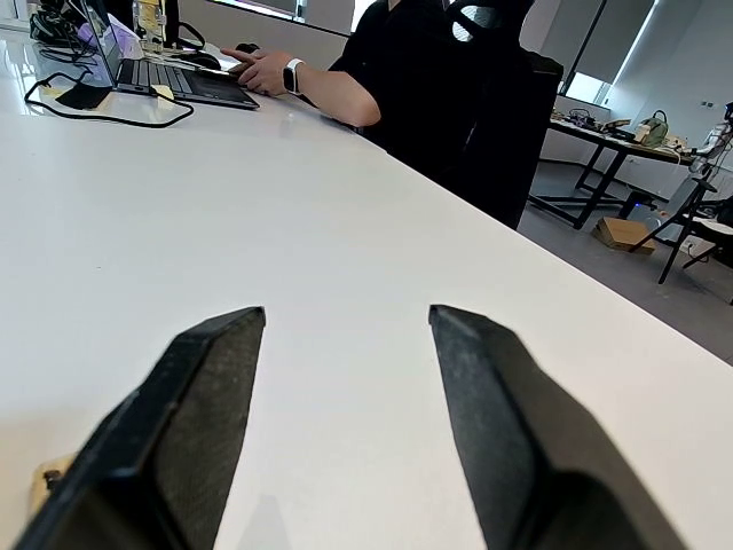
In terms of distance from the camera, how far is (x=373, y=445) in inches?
6.17

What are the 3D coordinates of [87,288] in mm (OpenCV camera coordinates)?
(-151, -4, 195)

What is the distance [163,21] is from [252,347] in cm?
135.4

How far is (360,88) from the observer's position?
27.65 inches

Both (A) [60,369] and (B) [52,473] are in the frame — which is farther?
(A) [60,369]

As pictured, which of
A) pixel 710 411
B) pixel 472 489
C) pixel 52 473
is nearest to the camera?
pixel 472 489

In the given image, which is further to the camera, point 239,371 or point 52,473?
point 52,473

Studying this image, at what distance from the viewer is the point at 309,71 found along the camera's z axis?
72.1cm

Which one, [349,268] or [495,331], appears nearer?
[495,331]

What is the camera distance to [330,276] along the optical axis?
10.26 inches

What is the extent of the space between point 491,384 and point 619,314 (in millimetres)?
331

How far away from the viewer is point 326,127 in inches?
27.59

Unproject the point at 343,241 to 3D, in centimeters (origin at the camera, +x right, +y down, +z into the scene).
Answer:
(-1.3, -4.8, 31.2)

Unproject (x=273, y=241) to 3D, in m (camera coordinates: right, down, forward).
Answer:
(-0.069, -0.044, 0.284)

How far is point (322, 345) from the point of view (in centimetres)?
20.1

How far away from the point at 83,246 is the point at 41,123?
0.28 meters

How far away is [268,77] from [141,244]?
26.54 inches

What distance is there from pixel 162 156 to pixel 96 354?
0.949 feet

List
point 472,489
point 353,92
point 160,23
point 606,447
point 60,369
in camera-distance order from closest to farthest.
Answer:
point 606,447 → point 472,489 → point 60,369 → point 353,92 → point 160,23

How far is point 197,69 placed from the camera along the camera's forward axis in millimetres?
837

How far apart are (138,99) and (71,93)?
84 mm

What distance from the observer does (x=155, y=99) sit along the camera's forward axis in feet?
1.82

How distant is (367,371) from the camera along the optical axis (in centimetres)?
19.2
